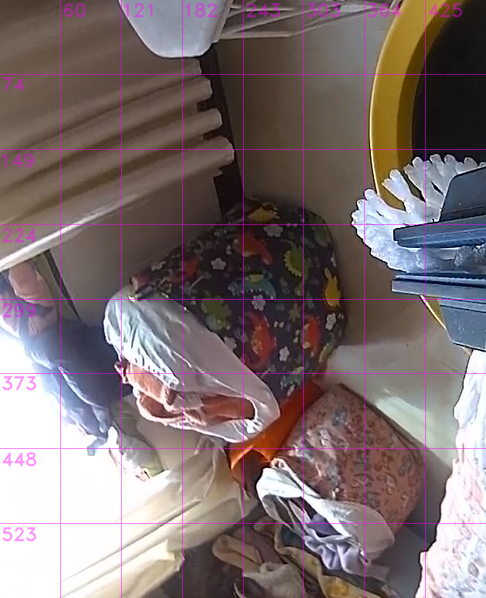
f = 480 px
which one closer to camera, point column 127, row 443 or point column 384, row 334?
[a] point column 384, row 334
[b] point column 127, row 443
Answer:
[a]
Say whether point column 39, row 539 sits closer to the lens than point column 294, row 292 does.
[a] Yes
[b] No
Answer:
[b]
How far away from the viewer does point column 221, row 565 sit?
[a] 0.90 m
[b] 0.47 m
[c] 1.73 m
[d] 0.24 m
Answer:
[c]
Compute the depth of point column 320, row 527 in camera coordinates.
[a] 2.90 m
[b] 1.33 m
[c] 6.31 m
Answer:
[b]
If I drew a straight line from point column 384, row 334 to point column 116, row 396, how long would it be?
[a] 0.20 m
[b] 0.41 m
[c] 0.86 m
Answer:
[c]
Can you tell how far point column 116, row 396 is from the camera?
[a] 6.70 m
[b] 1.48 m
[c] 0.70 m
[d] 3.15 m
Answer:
[b]
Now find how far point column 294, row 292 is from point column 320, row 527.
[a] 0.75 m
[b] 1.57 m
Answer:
[a]
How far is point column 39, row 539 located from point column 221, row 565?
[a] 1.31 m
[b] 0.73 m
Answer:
[b]
